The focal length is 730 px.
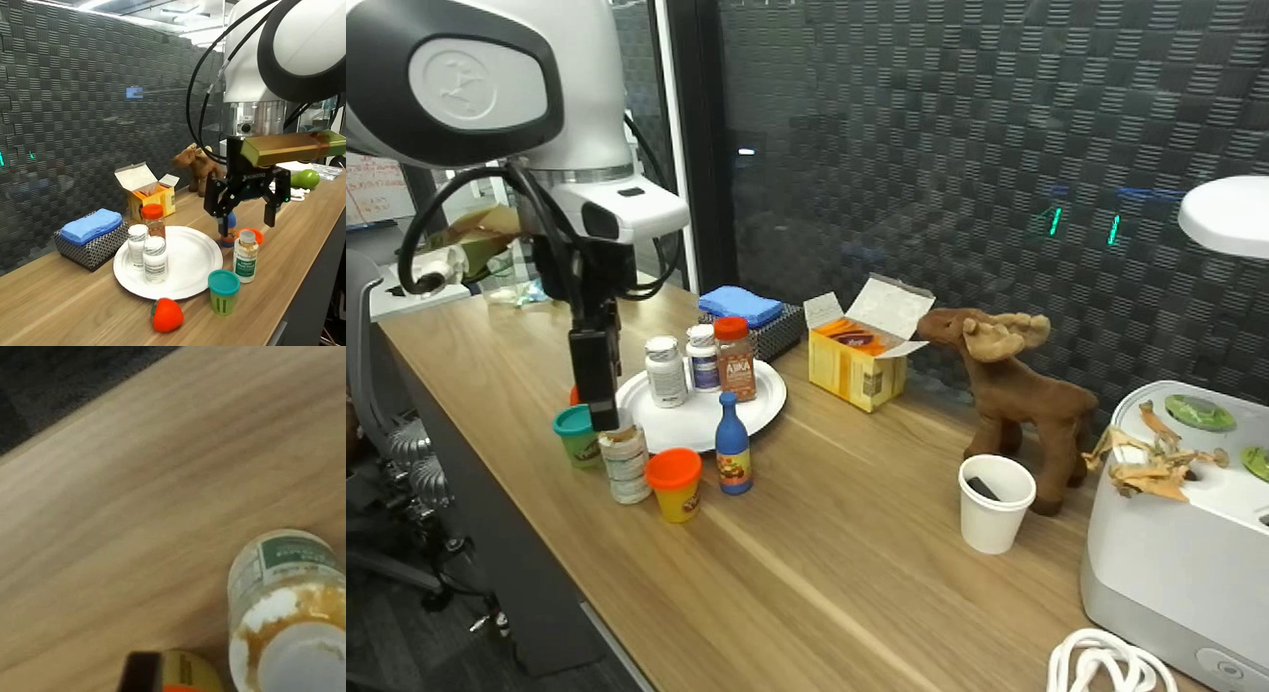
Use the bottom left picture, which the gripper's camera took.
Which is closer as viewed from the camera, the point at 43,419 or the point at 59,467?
the point at 59,467

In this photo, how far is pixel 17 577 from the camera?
0.879 feet

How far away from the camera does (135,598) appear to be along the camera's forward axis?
26.7 cm

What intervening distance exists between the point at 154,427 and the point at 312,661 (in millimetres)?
116

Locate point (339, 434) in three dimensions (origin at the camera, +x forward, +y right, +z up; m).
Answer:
(0.252, 0.058, 0.029)

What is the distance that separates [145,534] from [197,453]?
0.113 feet

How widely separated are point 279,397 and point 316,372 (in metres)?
0.015

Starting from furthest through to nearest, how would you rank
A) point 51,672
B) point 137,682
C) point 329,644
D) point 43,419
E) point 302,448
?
point 43,419 → point 51,672 → point 302,448 → point 329,644 → point 137,682

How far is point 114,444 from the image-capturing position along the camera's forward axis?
25.7 centimetres

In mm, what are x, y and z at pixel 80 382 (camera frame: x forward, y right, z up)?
(1322, -161, 239)

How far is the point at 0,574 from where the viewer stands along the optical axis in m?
0.268

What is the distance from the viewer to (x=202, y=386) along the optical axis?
251 mm

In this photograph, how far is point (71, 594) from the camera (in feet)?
0.879

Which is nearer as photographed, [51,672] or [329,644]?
[329,644]

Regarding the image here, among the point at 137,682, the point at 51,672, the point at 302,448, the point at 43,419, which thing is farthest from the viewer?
the point at 43,419

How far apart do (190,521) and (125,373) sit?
108.6 cm

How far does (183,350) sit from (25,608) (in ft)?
0.354

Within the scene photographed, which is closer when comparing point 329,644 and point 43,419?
point 329,644

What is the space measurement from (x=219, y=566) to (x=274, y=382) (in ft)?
0.220

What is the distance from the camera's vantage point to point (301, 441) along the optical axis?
25.3 centimetres

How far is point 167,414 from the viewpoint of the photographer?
0.833ft

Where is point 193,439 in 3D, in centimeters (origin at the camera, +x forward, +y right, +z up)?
(25.5, 0.7, 2.7)

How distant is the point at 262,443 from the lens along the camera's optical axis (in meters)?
0.254
